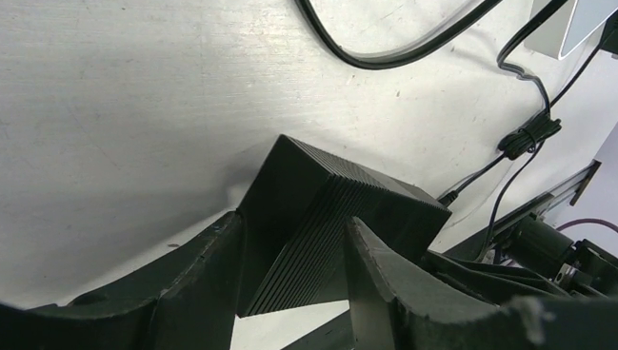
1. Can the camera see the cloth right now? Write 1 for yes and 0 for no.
0
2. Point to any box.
(325, 218)
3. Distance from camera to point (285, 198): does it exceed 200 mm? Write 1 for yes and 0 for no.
0
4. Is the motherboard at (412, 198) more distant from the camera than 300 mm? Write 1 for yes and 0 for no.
This photo doesn't show any motherboard.
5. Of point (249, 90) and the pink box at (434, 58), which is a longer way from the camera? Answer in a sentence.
I don't see any pink box in this image.
